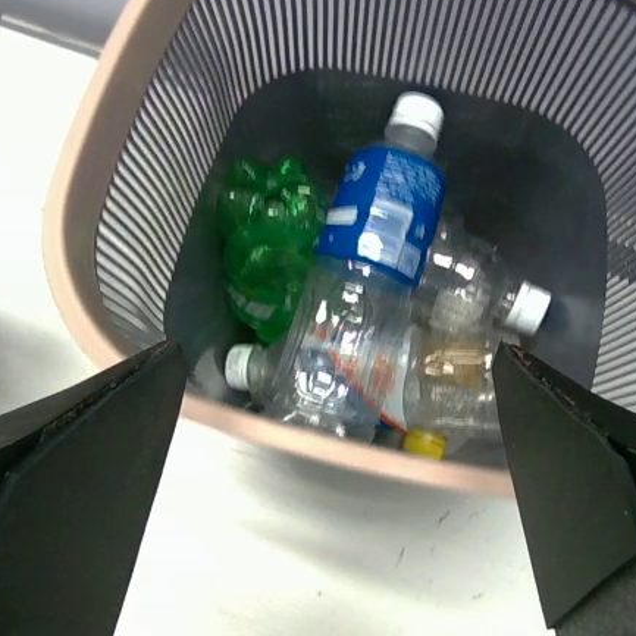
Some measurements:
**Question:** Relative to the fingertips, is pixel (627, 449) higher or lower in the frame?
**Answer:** lower

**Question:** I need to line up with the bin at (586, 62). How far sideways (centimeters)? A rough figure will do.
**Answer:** right by 12 centimeters

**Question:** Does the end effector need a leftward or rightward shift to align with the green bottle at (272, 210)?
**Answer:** left

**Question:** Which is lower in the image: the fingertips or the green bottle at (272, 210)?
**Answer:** the fingertips

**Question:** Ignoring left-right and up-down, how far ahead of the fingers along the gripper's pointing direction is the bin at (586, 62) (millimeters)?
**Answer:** 196 millimeters

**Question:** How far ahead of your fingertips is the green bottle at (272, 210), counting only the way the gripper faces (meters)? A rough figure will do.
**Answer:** 0.16 meters

